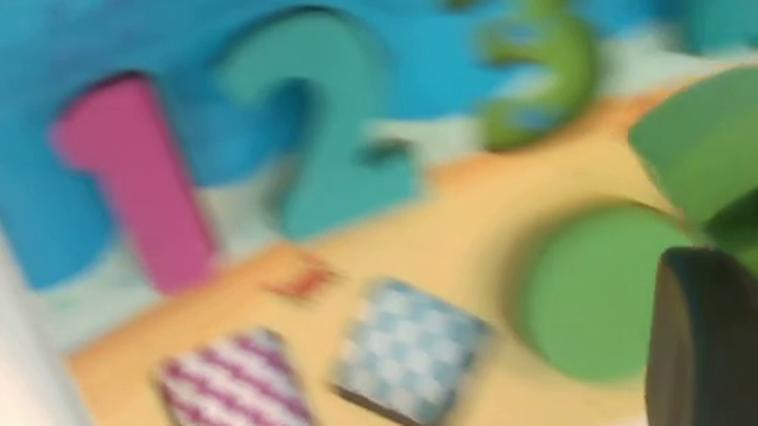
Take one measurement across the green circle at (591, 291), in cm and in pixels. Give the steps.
Actual span ≈ 3.5 cm
Endpoints: (562, 371), (624, 205)
Span in pixels = √((624 - 562)² + (371 - 205)²) = 177 px
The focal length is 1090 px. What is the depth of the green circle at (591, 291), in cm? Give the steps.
Distance from the camera = focal length × actual span / span in pixels = 1090 × 3.5 / 177 = 21.6 cm
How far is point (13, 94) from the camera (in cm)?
19.6
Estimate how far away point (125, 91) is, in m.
0.196
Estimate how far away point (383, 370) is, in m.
0.220
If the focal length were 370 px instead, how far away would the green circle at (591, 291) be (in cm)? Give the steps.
Distance from the camera = focal length × actual span / span in pixels = 370 × 3.5 / 177 = 7.3 cm
